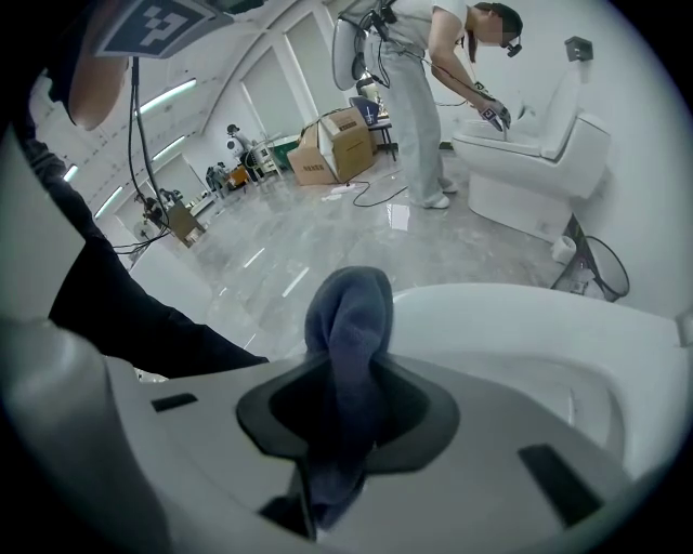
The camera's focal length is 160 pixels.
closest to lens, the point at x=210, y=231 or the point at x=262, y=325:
the point at x=262, y=325
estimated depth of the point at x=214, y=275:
1.15 m
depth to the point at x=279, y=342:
0.63 m
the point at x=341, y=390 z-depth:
0.08 m
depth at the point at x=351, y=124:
1.22 m
